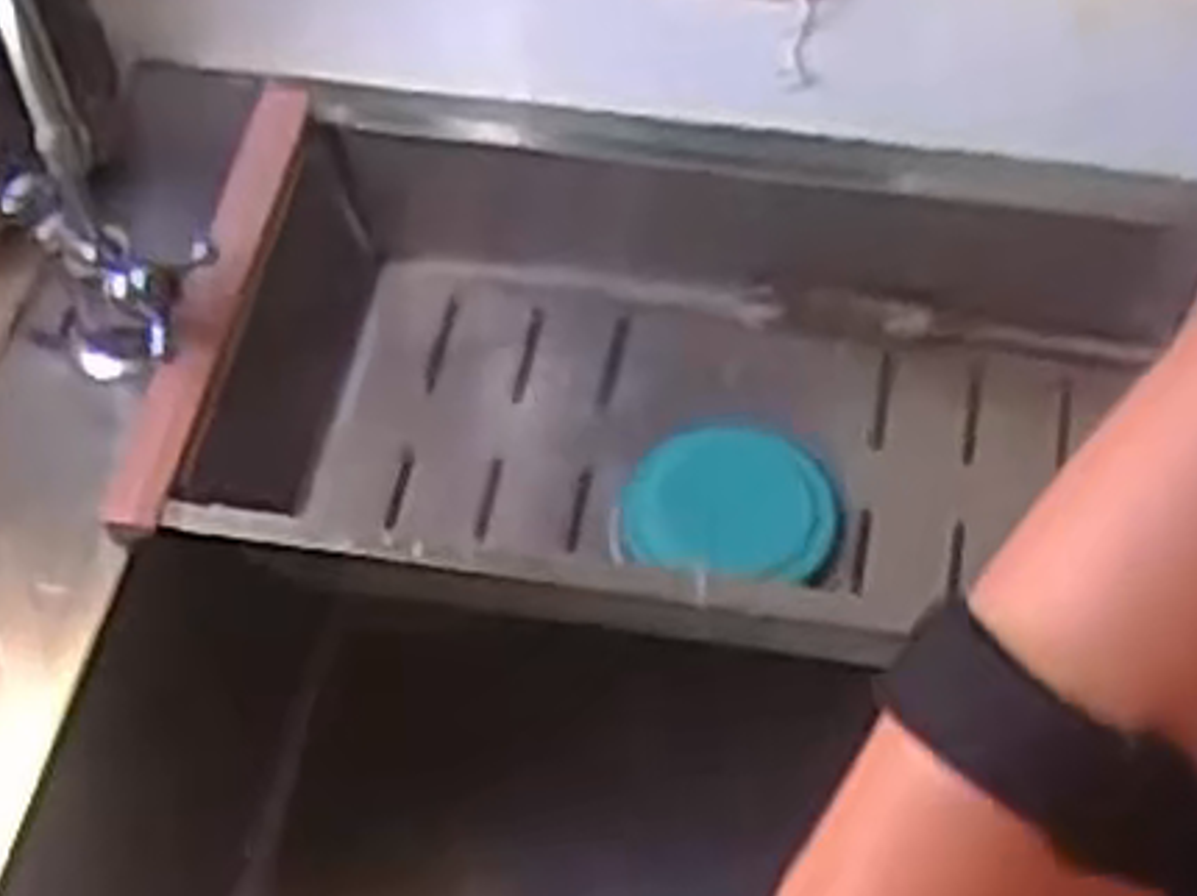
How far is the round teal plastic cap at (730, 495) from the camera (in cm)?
75.4
